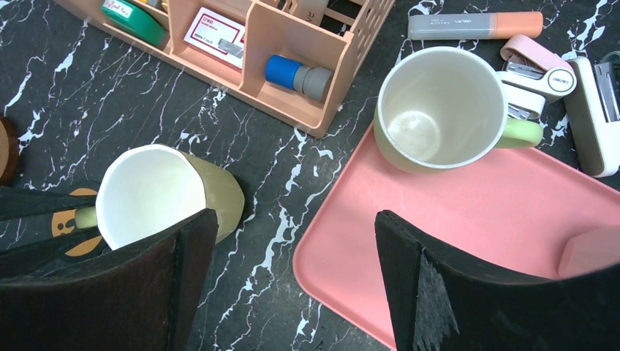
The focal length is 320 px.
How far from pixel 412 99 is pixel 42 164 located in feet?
1.332

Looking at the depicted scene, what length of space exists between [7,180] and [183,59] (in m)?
0.255

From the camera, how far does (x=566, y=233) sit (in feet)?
0.920

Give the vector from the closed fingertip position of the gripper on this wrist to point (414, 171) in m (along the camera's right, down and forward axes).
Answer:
(0.087, -0.023, 0.093)

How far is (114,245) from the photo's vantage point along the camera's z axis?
0.221 m

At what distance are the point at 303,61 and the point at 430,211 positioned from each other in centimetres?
18.8

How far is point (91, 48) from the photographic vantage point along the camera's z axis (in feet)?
1.186

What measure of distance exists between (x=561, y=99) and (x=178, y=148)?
38.1cm

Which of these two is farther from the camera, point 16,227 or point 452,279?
point 16,227

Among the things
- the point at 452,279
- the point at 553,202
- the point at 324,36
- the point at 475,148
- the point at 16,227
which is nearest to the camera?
the point at 452,279

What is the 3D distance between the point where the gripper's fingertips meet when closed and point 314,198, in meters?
0.166

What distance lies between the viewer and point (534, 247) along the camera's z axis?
0.929ft

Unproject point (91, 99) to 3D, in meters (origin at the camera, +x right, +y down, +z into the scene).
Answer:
(-0.248, -0.090, 0.356)

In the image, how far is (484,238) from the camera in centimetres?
28.9

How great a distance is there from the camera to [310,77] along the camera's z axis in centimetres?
29.1

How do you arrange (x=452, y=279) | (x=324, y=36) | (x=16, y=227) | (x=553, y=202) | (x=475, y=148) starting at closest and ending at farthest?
(x=452, y=279), (x=475, y=148), (x=324, y=36), (x=553, y=202), (x=16, y=227)

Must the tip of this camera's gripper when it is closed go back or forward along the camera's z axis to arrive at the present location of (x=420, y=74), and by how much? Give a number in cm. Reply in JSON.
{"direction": "forward", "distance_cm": 8.1}

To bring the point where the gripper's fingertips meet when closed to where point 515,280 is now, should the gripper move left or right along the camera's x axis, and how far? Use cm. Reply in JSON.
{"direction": "right", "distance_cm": 5.1}

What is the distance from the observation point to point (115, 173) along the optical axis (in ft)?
0.731

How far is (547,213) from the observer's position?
28.4cm

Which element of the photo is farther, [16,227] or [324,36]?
[16,227]

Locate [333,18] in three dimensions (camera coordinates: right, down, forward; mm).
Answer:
(23, -163, 322)

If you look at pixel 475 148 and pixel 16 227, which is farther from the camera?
pixel 16 227

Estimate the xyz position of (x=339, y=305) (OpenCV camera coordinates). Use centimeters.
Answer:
(2.7, 11.9, 29.9)

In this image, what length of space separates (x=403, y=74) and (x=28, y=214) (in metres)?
0.261

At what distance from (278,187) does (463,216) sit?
7.03 inches

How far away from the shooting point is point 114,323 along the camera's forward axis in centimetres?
7.1
